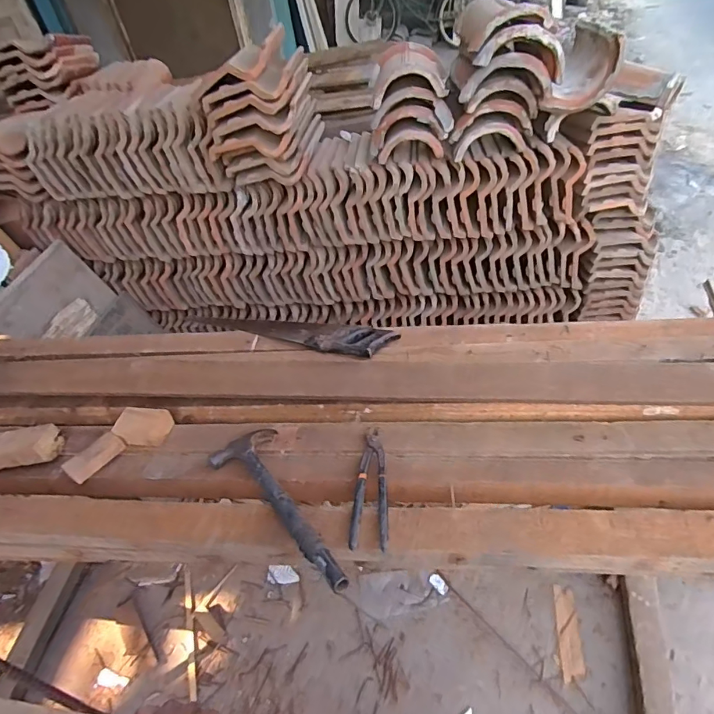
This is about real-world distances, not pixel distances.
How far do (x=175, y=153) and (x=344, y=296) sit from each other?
68.5 centimetres

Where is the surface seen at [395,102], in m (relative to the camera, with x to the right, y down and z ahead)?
(0.103, -0.682, 1.236)

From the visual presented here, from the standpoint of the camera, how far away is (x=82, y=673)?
126.7cm

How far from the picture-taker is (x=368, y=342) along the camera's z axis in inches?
32.65

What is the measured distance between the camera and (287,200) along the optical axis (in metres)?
1.420

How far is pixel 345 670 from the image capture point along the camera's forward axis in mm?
1235

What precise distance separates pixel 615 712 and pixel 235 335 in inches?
49.32

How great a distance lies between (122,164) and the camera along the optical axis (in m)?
1.374

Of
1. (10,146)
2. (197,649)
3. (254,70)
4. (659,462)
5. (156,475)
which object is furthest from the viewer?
(10,146)

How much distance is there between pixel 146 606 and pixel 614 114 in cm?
195.9

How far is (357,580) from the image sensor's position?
1347 millimetres

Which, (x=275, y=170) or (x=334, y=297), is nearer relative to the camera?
(x=275, y=170)

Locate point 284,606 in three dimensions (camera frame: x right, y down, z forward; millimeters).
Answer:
(-211, 727, 1347)

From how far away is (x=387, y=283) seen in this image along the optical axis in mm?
1604

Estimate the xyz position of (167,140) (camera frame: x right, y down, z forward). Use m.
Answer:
(-0.527, -0.602, 1.287)

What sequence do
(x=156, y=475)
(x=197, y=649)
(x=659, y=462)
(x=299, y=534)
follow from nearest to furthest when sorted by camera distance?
1. (x=299, y=534)
2. (x=659, y=462)
3. (x=156, y=475)
4. (x=197, y=649)

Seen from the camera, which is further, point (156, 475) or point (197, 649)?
point (197, 649)

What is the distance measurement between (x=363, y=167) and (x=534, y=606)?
134.5cm

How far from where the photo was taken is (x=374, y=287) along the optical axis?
1.618 m

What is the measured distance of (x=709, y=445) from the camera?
0.678 meters

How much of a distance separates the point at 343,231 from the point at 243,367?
2.610 ft

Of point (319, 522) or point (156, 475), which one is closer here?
point (319, 522)

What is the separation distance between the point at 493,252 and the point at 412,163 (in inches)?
15.23
